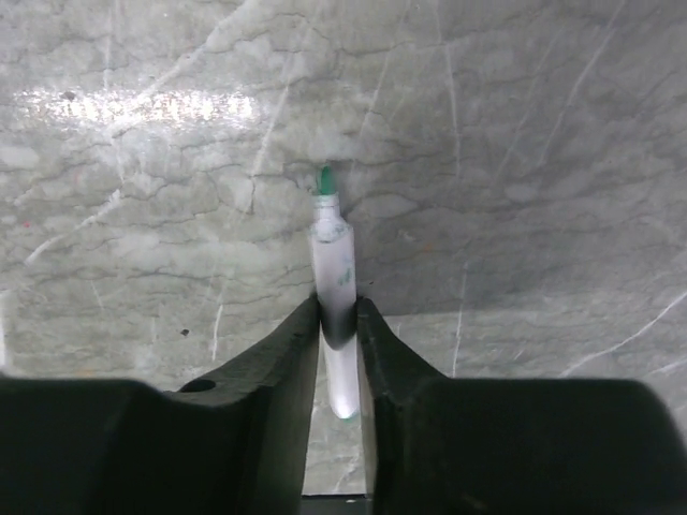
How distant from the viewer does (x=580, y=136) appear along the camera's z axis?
0.375 ft

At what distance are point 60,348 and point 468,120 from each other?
0.553ft

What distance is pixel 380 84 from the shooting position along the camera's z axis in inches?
4.16

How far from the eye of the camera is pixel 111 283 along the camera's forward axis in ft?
0.468

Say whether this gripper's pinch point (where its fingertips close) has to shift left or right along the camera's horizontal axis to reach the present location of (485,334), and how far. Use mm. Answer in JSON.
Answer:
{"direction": "right", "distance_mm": 56}

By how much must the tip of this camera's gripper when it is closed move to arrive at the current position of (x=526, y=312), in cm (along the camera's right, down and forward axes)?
(6.9, 0.3, 0.5)

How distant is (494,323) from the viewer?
0.514 feet

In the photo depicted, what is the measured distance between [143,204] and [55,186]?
0.081ft

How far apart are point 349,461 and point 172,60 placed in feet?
0.642

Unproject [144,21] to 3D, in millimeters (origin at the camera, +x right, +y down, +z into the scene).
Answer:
(-48, -54, 97)

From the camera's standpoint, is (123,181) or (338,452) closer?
(123,181)

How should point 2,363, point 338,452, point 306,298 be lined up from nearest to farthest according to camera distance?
point 306,298, point 2,363, point 338,452

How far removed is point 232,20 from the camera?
97 millimetres

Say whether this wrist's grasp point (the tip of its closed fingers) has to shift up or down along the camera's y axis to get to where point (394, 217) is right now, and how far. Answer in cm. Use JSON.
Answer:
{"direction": "up", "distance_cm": 3.0}

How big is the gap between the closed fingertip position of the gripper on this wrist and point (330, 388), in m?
0.042

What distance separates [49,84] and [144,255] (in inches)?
2.13

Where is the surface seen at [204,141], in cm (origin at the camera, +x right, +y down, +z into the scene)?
(-4.0, -3.1, 11.4)

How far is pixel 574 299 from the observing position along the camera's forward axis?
5.93 inches

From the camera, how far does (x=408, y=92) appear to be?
4.21 inches

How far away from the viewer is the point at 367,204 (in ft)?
0.414

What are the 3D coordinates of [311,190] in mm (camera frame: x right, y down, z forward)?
(-12, -19, 123)

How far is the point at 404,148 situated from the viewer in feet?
0.380

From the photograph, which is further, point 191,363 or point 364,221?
point 191,363

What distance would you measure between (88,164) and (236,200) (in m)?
0.041

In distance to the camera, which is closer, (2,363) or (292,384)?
(292,384)

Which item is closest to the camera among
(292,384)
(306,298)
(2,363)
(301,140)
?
(292,384)
